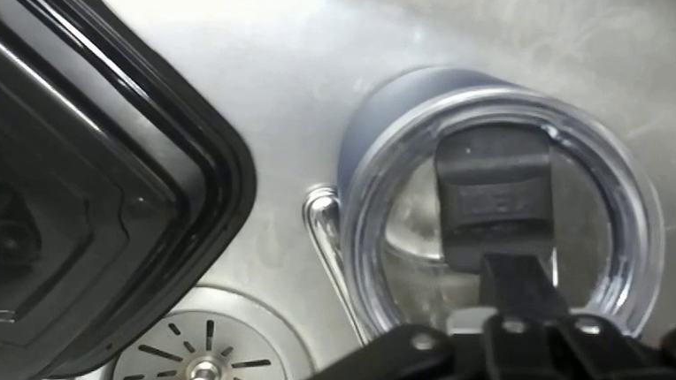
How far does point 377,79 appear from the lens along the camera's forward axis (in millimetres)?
271

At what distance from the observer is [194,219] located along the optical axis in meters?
0.251

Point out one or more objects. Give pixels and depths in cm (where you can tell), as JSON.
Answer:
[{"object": "glossy black container", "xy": [12, 156], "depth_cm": 22.6}, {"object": "slim metal handle", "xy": [327, 230]}, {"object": "dark slider", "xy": [497, 195], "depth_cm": 17.5}, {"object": "clear lid", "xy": [591, 221]}]

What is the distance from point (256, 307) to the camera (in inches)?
11.55

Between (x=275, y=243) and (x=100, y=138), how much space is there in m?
0.090

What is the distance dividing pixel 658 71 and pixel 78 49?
0.759 ft

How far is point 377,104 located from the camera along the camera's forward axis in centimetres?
26.4

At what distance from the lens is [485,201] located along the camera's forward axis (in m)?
0.175

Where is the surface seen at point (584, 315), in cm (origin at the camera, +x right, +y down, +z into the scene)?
(5.1, 2.6, 12.8)

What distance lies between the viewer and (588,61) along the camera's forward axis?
0.884 feet

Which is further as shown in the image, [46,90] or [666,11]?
[666,11]

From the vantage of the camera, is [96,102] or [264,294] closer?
[96,102]

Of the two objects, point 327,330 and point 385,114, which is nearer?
point 385,114

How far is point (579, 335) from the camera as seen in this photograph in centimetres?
12.0

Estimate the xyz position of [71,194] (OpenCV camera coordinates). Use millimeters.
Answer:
(-90, 2, 230)

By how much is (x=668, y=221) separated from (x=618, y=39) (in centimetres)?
8.7

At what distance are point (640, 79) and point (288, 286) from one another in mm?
178

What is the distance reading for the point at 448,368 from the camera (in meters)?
0.117
